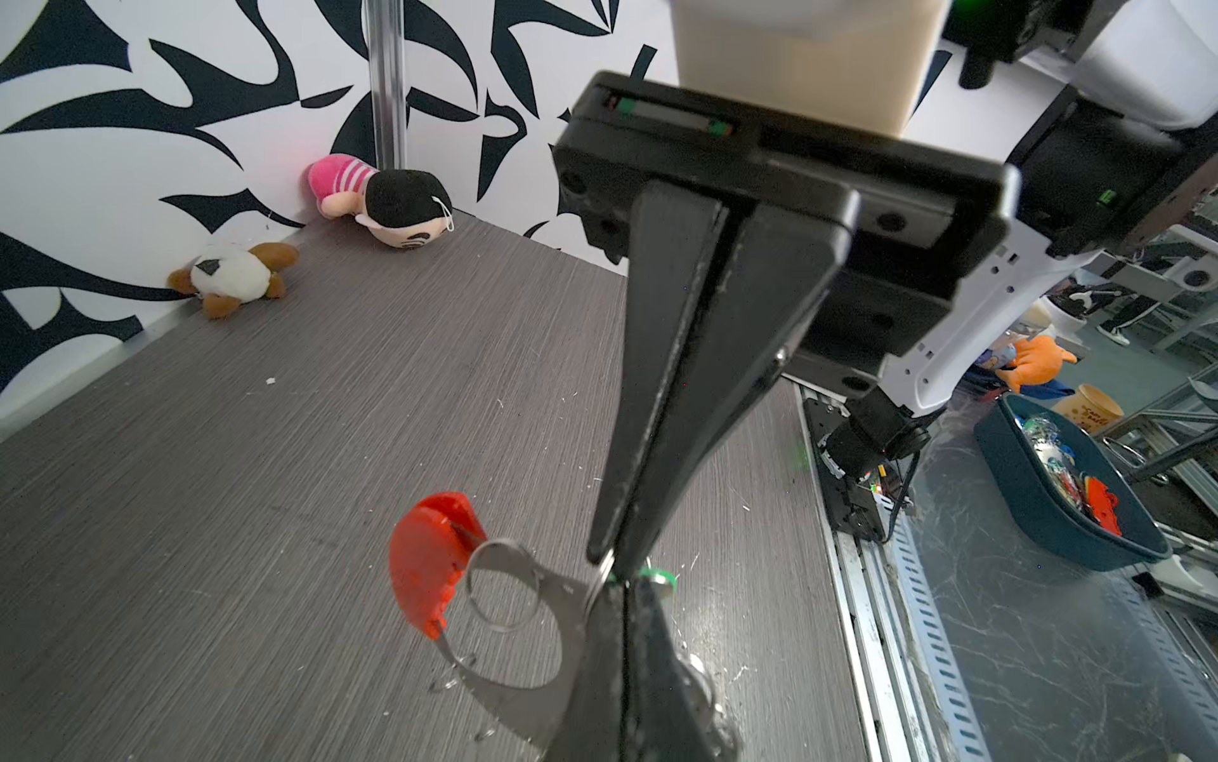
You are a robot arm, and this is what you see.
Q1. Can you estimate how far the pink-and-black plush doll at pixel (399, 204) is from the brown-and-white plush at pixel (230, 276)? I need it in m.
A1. 0.190 metres.

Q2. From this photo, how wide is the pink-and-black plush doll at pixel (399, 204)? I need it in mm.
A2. 78 millimetres.

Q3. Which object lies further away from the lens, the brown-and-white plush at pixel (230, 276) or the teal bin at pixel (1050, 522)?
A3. The teal bin.

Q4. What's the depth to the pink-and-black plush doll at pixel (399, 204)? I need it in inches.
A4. 21.2 inches.

